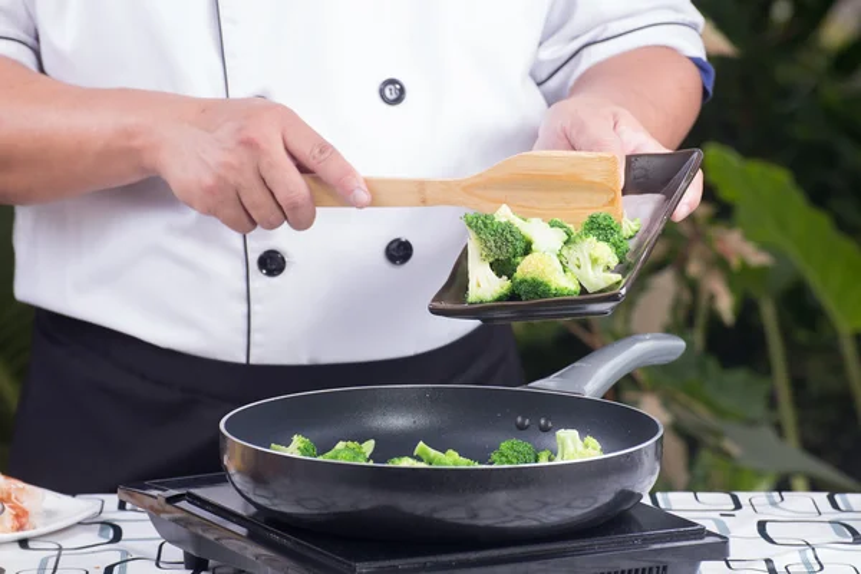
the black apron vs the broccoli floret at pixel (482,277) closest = the broccoli floret
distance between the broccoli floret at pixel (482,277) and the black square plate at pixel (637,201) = 0.15 m
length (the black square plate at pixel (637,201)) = 0.21 m
